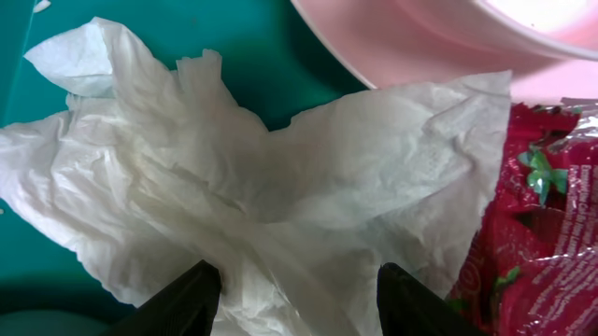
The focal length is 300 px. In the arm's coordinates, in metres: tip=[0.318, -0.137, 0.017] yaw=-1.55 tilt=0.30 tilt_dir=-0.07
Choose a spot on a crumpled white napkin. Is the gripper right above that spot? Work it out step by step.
Crumpled white napkin: pixel (280, 187)
Going straight down, the gripper lands at: (296, 275)
Gap right in the image: about -0.005 m
Gap up in the image: about 0.029 m
Image right, in the arm's axes = (cos(yaw), sin(yaw)) = (cos(-1.55), sin(-1.55)) = (0.021, -1.000)
Image up, in the arm's axes = (-sin(yaw), cos(yaw)) = (1.000, 0.021)
Move = gap right * image right + gap up * image up = -0.005 * (0.021, -1.000) + 0.029 * (1.000, 0.021) = (0.029, 0.006) m
Target = tip + move = (0.318, -0.137) + (0.029, 0.006) = (0.347, -0.131) m
Length of the move = sqrt(0.029^2 + 0.006^2) = 0.030 m
Lined up (within 0.02 m)? 0.030 >= 0.02, so no
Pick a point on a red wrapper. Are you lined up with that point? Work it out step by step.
Red wrapper: pixel (542, 233)
Going straight down, the gripper lands at: (296, 275)
Gap right in the image: about 0.057 m
Gap up in the image: about 0.023 m
Image right, in the arm's axes = (cos(yaw), sin(yaw)) = (cos(-1.55), sin(-1.55)) = (0.021, -1.000)
Image up, in the arm's axes = (-sin(yaw), cos(yaw)) = (1.000, 0.021)
Move = gap right * image right + gap up * image up = 0.057 * (0.021, -1.000) + 0.023 * (1.000, 0.021) = (0.024, -0.057) m
Target = tip + move = (0.318, -0.137) + (0.024, -0.057) = (0.342, -0.194) m
Length of the move = sqrt(0.024^2 + (-0.057)^2) = 0.062 m
Lined up (within 0.02 m)? 0.062 >= 0.02, so no
